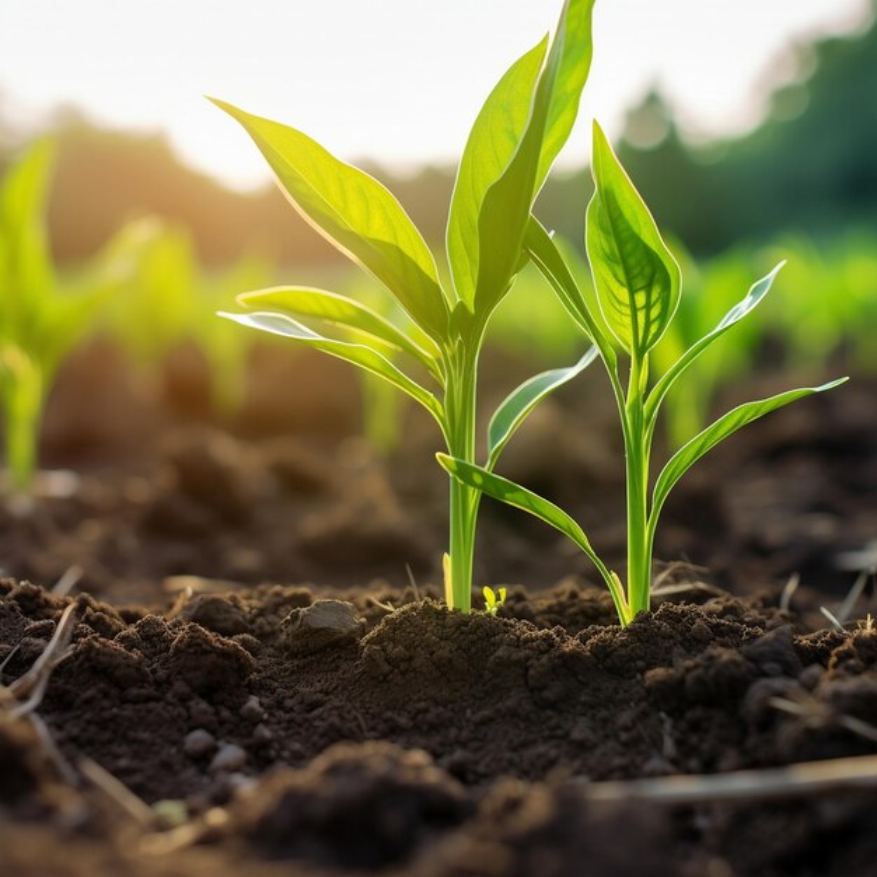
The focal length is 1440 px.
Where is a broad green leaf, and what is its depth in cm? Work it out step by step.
Position in the image: (489, 163)
Opposite edges: (458, 297), (542, 39)
Apparent size = sqrt((542 - 458)**2 + (297 - 39)**2) = 271 px
True size ~ 8.6 cm
Depth = focal length * true size / apparent size = 1440 * 8.6 / 271 = 45.7 cm
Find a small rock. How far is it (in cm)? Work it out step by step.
Position in the image: (321, 625)
Opposite edges: (285, 635), (360, 618)
Apparent size = sqrt((360 - 285)**2 + (635 - 618)**2) = 77 px
True size ~ 2.6 cm
Depth = focal length * true size / apparent size = 1440 * 2.6 / 77 = 48.6 cm
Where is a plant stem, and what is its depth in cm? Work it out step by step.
Position in the image: (458, 489)
Opposite edges: (461, 610), (464, 346)
Apparent size = sqrt((464 - 461)**2 + (610 - 346)**2) = 264 px
True size ~ 8.8 cm
Depth = focal length * true size / apparent size = 1440 * 8.8 / 264 = 48.0 cm
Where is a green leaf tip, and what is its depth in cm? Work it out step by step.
Position in the image: (353, 216)
Opposite edges: (216, 98), (449, 317)
Apparent size = sqrt((449 - 216)**2 + (317 - 98)**2) = 320 px
True size ~ 10.2 cm
Depth = focal length * true size / apparent size = 1440 * 10.2 / 320 = 45.9 cm
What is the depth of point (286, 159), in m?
0.456
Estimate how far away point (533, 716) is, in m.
0.436
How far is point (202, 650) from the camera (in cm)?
45.7
